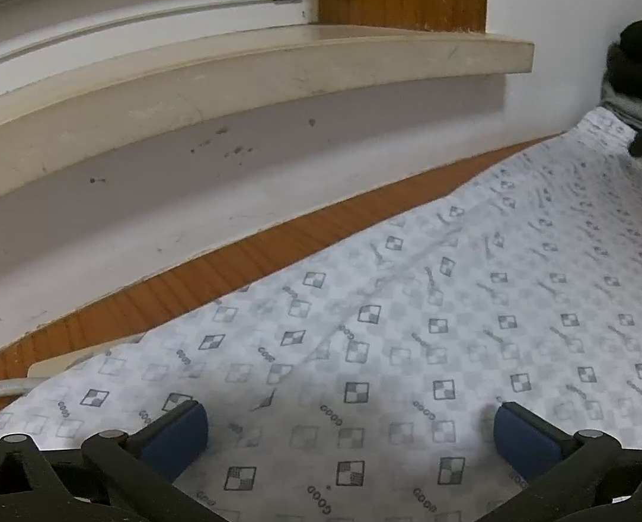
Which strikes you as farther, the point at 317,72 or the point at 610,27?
the point at 610,27

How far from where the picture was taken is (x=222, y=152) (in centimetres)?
23.0

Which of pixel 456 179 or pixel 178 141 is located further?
pixel 456 179

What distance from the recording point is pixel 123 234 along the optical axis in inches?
8.34

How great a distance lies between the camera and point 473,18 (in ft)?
0.919

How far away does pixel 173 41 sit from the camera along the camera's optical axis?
0.264m

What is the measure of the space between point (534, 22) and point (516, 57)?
10.5cm

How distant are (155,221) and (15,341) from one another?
9.9 centimetres

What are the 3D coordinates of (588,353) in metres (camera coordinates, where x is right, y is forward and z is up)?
(0.118, 0.168, -0.039)

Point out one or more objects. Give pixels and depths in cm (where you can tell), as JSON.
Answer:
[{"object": "white garment", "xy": [461, 312], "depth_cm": 19.3}, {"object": "wooden table", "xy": [224, 264], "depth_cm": 23.7}, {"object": "window sill", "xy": [224, 69]}]

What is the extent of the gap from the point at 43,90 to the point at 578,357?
0.273 m

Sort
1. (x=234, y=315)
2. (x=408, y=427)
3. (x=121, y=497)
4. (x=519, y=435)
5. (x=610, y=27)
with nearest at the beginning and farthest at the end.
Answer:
(x=121, y=497) → (x=519, y=435) → (x=408, y=427) → (x=234, y=315) → (x=610, y=27)

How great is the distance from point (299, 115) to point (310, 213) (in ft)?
0.209

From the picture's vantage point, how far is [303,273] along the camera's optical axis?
0.217 m

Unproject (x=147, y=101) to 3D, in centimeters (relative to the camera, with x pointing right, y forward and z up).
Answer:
(-6.8, 15.6, 6.3)

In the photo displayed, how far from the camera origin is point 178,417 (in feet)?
0.380

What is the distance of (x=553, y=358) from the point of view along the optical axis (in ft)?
0.547

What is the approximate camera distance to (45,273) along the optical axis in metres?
0.190
